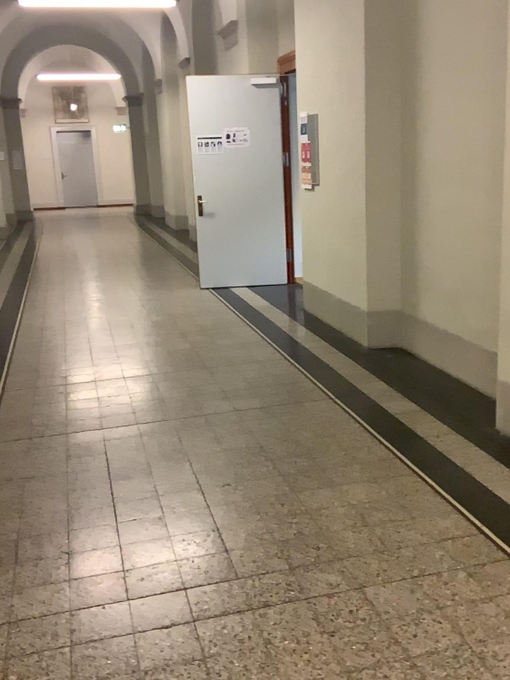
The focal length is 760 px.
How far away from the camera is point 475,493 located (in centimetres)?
337

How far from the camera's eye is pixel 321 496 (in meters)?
3.43

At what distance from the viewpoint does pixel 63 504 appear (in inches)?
137

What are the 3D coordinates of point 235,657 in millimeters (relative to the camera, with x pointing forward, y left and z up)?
(2389, 59, -987)

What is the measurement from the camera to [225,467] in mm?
3784

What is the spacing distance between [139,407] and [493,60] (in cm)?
294

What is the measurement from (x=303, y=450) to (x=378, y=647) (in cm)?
161

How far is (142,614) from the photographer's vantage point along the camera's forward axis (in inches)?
103

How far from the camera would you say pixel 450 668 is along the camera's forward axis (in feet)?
7.49

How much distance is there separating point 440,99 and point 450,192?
60cm

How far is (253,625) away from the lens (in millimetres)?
2541

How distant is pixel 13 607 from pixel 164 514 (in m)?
0.79

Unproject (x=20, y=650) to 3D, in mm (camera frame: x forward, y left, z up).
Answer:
(2468, 745, -989)

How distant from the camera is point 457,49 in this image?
4.56 meters

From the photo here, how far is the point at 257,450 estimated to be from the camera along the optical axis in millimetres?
3988

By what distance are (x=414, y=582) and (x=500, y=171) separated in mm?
2413

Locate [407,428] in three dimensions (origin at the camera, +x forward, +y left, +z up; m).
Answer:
(4.18, -0.84, -0.49)
